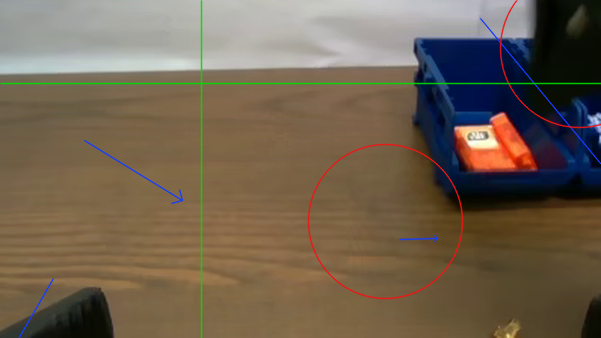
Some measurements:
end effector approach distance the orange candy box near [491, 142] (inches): 11.7
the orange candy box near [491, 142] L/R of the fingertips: right
